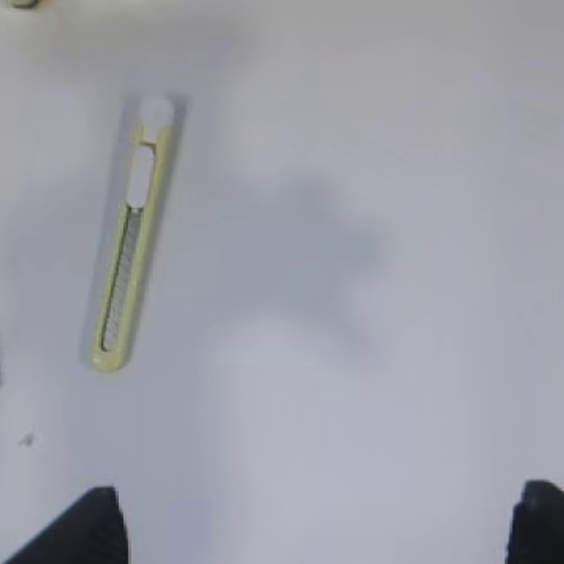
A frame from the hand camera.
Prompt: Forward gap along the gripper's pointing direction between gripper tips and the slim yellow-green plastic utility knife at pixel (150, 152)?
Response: 0.252 m

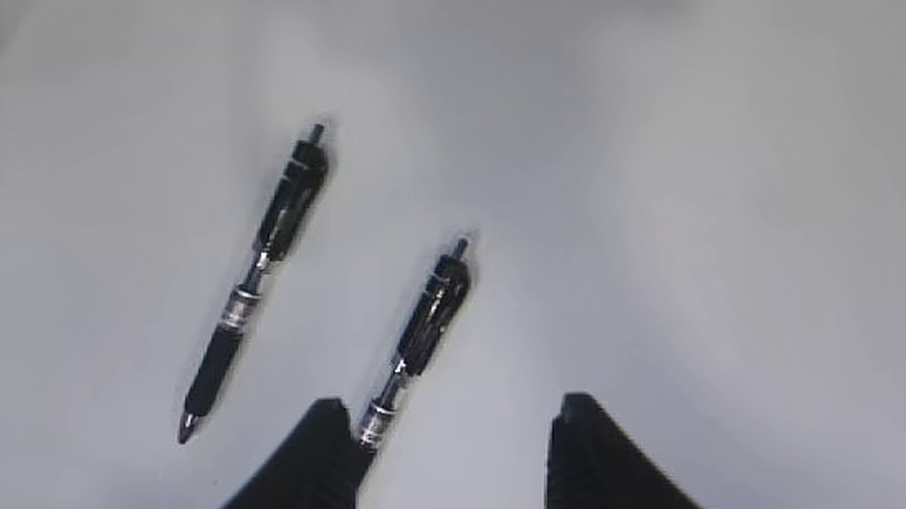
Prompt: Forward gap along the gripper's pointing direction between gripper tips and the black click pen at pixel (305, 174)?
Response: 0.208 m

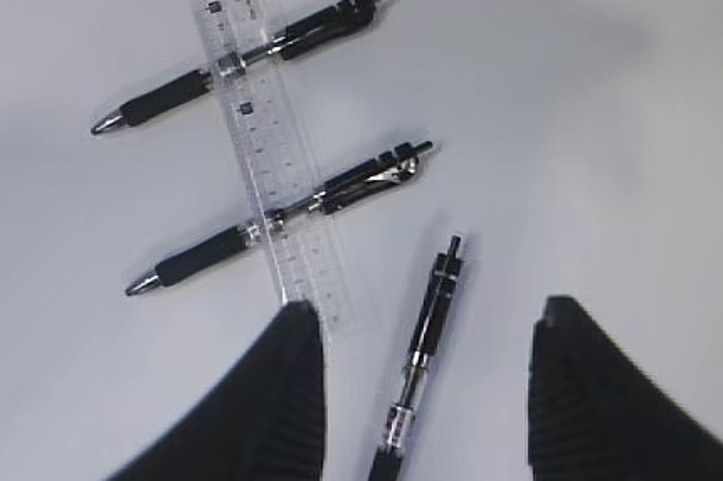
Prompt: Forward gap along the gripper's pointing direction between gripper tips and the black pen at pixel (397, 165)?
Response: 0.233 m

